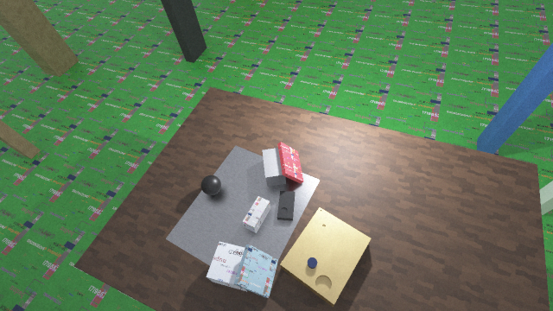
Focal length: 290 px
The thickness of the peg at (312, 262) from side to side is 3 cm.
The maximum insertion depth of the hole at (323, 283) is 1 cm.
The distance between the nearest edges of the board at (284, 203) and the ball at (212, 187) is 20 cm.
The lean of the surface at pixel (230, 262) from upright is 90°.
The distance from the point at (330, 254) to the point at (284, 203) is 21 cm.
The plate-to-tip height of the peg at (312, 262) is 1 cm.
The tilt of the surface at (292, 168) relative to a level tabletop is 52°.
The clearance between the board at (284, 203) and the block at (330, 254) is 5 cm.
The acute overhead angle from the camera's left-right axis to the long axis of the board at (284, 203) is 84°.
